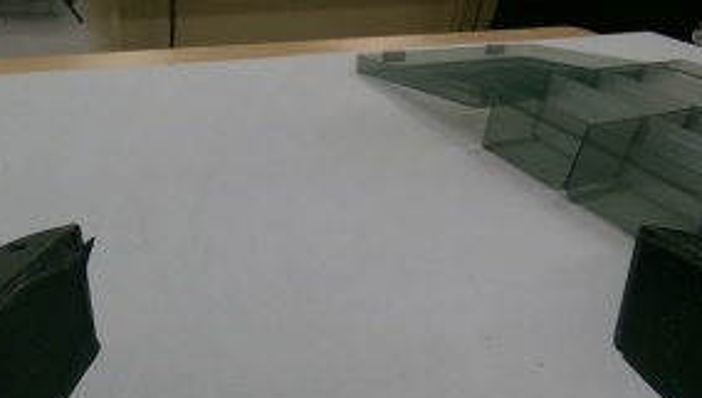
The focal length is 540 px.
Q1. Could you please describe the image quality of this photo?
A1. The photo is rather dim and slightly soft, with some visible grain.

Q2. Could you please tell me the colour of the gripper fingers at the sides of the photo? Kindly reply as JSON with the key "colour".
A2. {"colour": "black"}

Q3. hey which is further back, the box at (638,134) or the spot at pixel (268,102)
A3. the spot at pixel (268,102)

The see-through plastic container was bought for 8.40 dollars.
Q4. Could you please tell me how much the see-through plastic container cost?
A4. The see-through plastic container cost 8.40 dollars.

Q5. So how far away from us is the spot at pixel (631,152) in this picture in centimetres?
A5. 28.1 centimetres

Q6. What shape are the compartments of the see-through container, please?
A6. The compartments are rectangular.

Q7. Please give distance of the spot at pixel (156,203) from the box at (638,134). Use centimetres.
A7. 25.4 centimetres

